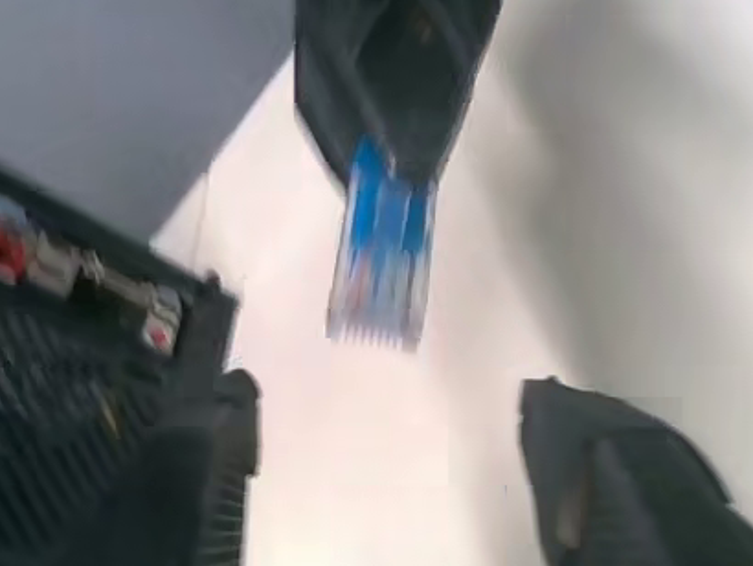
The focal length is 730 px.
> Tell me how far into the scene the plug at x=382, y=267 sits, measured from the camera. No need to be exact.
Approximately 8 cm.
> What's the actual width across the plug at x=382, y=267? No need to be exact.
Approximately 1 cm.
